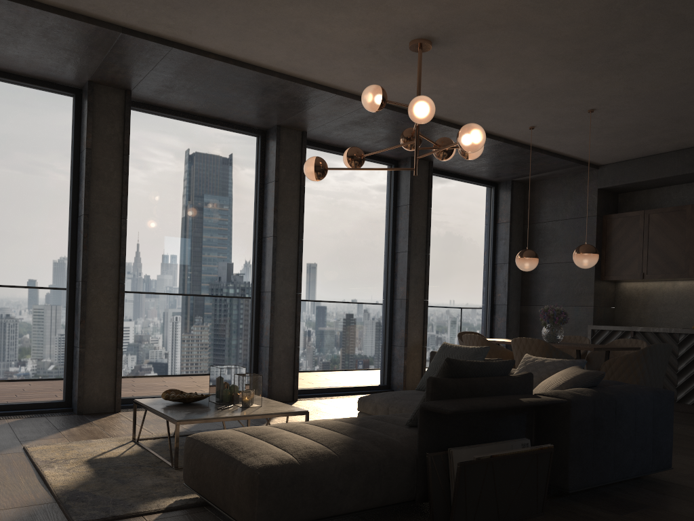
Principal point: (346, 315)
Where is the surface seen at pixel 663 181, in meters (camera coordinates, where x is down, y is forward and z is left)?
(-1.65, 7.37, -3.89)

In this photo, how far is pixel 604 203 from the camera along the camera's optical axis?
798 centimetres

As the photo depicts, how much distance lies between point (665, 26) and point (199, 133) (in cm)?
432

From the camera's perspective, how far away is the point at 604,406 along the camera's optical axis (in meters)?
3.39

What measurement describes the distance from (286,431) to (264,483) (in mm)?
633

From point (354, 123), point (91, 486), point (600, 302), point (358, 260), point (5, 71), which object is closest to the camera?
point (91, 486)

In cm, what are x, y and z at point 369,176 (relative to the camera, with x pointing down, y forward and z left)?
(-175, 756, -28)

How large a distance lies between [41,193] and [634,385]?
16.9 feet

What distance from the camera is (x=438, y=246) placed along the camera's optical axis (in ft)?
27.1

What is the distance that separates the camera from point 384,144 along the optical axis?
23.3ft

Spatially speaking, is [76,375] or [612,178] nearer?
[76,375]

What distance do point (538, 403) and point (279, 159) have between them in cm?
439

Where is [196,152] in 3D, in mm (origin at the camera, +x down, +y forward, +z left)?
(-1702, 6277, 1574)

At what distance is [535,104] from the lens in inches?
226

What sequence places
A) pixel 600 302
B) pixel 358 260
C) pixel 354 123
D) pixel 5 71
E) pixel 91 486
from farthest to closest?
pixel 600 302 > pixel 358 260 > pixel 354 123 > pixel 5 71 > pixel 91 486

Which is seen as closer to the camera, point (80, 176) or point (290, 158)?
point (80, 176)

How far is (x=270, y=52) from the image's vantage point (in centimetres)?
478

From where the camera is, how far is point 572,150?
284 inches

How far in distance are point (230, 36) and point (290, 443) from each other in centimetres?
327

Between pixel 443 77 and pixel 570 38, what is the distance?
1127mm

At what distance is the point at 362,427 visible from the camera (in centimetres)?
331

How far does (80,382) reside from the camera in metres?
5.40

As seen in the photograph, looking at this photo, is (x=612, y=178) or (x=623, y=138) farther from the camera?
(x=612, y=178)
